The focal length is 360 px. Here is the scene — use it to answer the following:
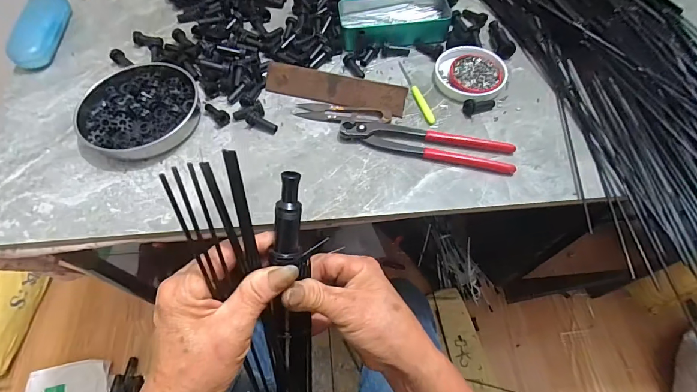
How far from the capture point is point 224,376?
22.3 cm

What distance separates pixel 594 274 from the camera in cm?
107.4

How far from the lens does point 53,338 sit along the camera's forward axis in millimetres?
1097

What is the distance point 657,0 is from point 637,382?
1060 millimetres

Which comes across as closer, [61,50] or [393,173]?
[393,173]

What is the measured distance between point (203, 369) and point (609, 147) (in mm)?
471

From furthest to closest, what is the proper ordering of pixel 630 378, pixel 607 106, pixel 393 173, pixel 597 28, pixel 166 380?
1. pixel 630 378
2. pixel 597 28
3. pixel 607 106
4. pixel 393 173
5. pixel 166 380

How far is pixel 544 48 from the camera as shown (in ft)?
1.607

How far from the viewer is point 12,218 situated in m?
0.388

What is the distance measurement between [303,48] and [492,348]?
0.971m

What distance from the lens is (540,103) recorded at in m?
0.458

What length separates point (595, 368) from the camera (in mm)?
1064

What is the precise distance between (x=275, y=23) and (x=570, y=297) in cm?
117.0

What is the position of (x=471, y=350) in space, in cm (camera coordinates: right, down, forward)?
(35.5, 44.7, 103.4)

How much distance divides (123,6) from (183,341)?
61.1 cm

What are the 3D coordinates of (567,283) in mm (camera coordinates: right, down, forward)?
(720, 289, 1179)

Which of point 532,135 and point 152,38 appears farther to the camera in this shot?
point 152,38

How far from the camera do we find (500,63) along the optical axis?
1.566 ft

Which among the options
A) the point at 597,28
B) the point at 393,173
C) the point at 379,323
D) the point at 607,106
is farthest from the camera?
the point at 597,28

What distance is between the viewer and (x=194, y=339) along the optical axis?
0.219 metres

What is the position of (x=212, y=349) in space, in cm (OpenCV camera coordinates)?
(-8.3, 9.4, 21.9)

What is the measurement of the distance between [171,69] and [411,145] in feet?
1.090

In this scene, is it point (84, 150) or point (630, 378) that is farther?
point (630, 378)
